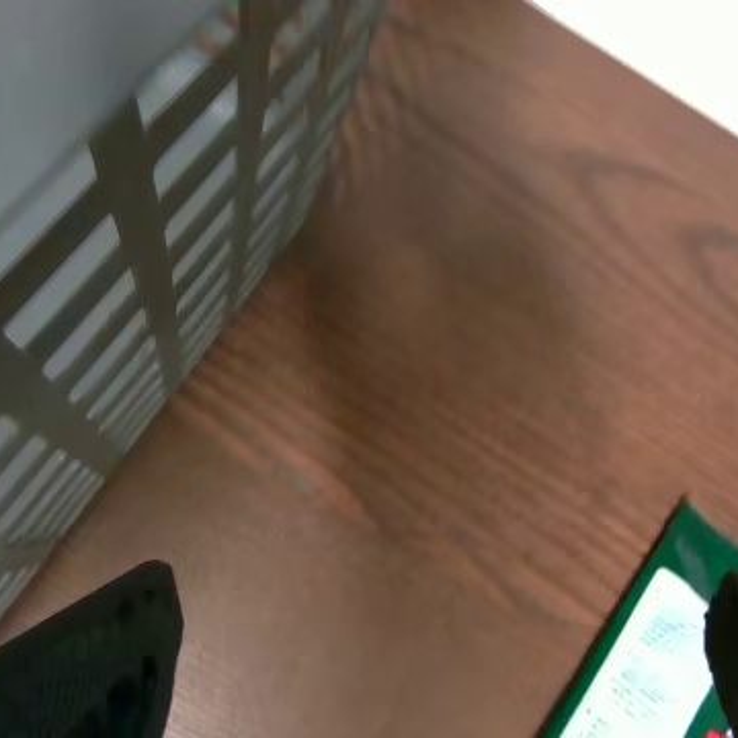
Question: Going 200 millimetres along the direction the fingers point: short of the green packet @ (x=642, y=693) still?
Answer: no

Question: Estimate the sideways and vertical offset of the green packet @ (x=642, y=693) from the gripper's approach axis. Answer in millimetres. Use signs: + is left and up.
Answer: (-98, -207)

